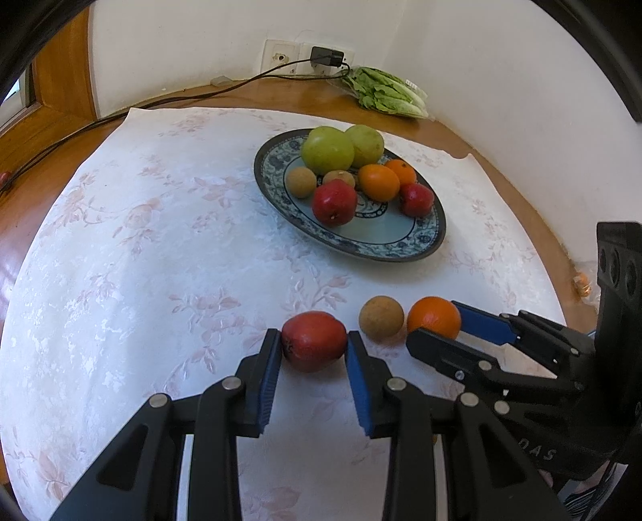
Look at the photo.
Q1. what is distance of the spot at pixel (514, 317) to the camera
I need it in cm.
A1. Looks like 12.5cm.

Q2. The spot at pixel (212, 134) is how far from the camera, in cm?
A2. 22.3cm, roughly.

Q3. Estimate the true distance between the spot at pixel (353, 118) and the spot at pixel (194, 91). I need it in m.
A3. That's roughly 0.285m.

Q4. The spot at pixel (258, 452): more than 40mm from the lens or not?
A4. Yes.

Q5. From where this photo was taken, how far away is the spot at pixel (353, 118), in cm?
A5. Depth: 33.9cm.

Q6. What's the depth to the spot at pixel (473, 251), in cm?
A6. 21.5cm from the camera.

